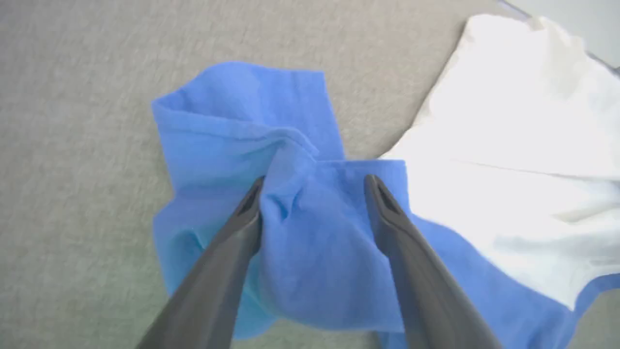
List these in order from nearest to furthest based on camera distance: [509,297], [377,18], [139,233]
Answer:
1. [139,233]
2. [509,297]
3. [377,18]

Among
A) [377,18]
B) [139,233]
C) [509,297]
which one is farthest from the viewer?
[377,18]

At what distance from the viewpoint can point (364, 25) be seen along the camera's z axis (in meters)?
0.208

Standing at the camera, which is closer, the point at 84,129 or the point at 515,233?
the point at 84,129

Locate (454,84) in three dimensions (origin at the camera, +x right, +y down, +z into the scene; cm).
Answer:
(12.7, -7.2, 20.6)

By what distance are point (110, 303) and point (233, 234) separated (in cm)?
9.4

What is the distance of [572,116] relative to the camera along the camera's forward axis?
8.58 inches

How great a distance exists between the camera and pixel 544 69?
0.722 feet

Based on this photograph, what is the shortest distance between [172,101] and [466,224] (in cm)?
21.1

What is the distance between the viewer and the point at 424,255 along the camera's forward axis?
0.074m

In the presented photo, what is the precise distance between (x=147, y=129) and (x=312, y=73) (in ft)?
0.373

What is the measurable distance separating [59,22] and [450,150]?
287 millimetres

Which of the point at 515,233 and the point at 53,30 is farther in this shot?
the point at 515,233

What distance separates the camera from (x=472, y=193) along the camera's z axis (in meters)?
0.175

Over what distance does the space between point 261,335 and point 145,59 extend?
18.2cm

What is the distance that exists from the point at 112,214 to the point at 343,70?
0.179 meters

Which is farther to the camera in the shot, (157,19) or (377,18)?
(377,18)

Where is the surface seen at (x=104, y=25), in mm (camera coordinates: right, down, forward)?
(-135, -93, 150)

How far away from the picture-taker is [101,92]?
13.9cm

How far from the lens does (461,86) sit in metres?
0.205

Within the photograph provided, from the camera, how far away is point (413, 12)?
0.769 ft

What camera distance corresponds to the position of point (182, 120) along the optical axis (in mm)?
124

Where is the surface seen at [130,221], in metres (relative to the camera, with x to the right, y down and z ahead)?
(-0.096, 0.030, 0.125)
